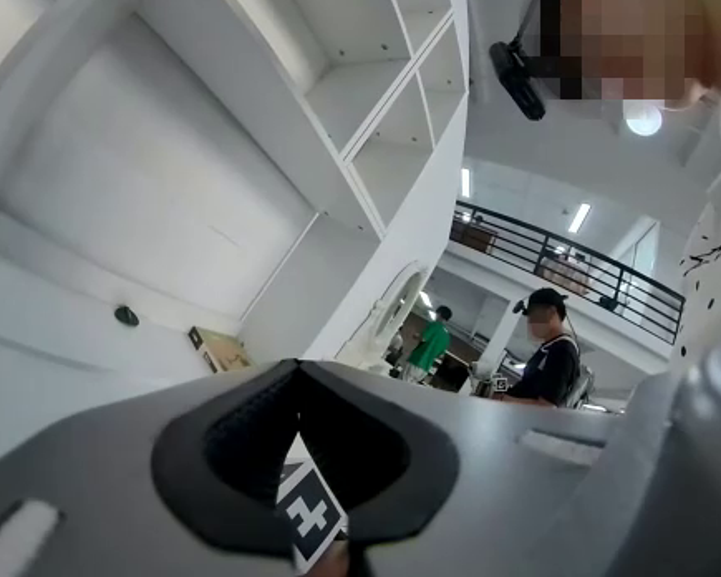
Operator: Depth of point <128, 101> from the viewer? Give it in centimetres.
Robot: 22.7 centimetres.
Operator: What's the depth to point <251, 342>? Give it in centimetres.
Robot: 68.0 centimetres.
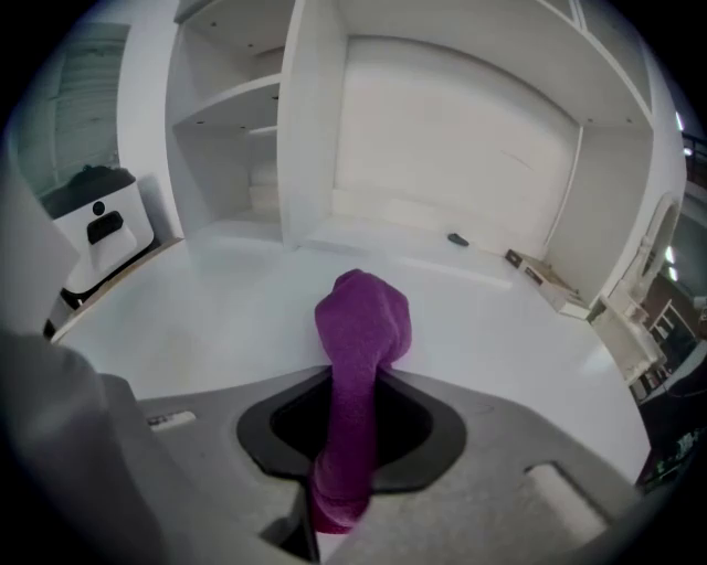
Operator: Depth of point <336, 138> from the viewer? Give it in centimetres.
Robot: 31.7 centimetres.
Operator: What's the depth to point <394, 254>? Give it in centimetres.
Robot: 26.2 centimetres.
